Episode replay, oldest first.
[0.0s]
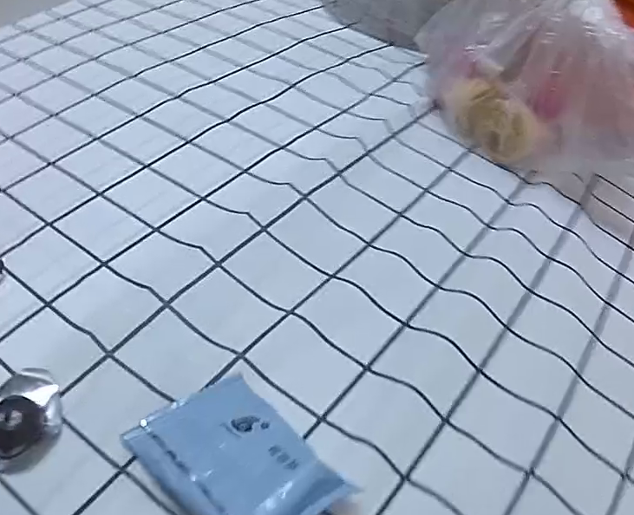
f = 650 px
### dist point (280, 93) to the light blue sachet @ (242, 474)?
32.5 cm.

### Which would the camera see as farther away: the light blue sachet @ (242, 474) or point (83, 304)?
Point (83, 304).

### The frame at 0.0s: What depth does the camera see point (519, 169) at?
46.3 cm.

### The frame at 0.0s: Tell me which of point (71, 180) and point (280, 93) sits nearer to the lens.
Point (71, 180).

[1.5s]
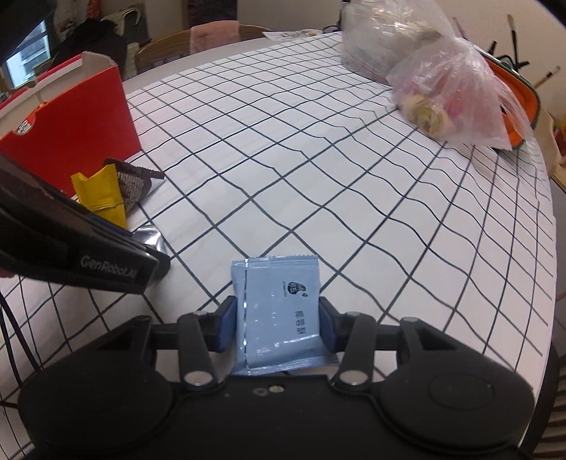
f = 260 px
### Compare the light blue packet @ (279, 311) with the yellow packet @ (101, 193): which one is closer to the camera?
The light blue packet.

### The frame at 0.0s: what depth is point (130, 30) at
53.6 cm.

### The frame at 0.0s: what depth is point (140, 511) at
23.0 cm.

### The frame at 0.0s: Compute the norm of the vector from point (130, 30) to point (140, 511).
44.2 cm.

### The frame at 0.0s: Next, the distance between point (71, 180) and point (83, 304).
10.4 cm.

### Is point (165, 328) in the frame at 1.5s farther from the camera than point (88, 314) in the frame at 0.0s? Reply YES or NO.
NO.

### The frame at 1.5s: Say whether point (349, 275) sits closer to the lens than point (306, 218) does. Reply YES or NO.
YES.

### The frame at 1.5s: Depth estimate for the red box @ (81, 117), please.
17.9 cm.

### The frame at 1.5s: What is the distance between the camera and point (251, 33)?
62.5 cm.

